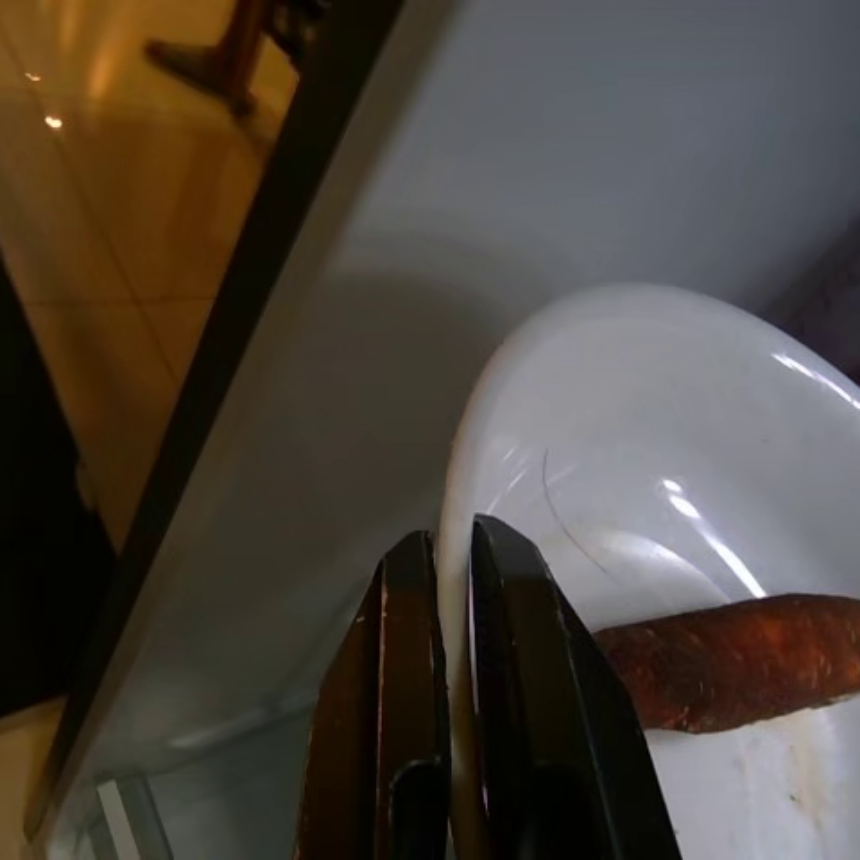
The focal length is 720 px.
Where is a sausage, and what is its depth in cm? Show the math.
Position in the image: (748, 665)
Edges: (737, 602), (761, 721)
Span in pixels = sqrt((761 - 737)**2 + (721 - 602)**2) = 121 px
Real span ~ 2.3 cm
Distance = focal length * real span / span in pixels = 720 * 2.3 / 121 = 13.7 cm
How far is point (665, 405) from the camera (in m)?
0.162
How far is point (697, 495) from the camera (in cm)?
17.4
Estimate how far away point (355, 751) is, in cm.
6.9
